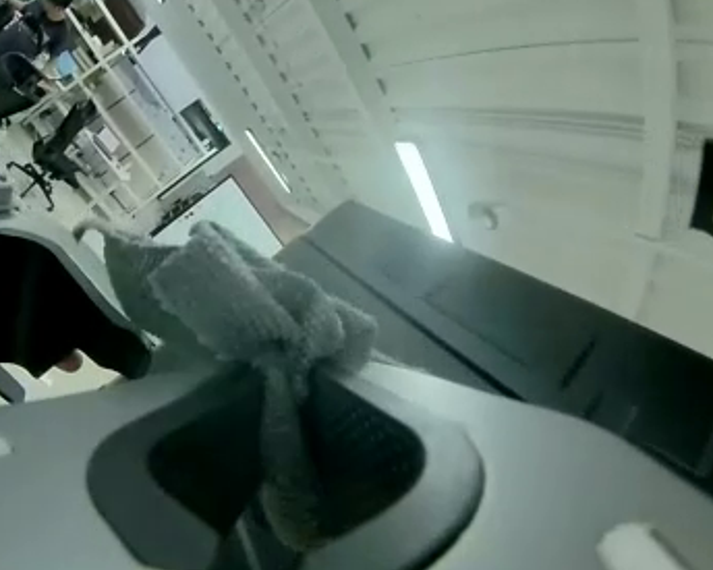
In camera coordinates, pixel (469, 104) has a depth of 1.57 metres.
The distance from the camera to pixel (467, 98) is 1.55 metres.
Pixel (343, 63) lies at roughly 1.76 metres from the camera.
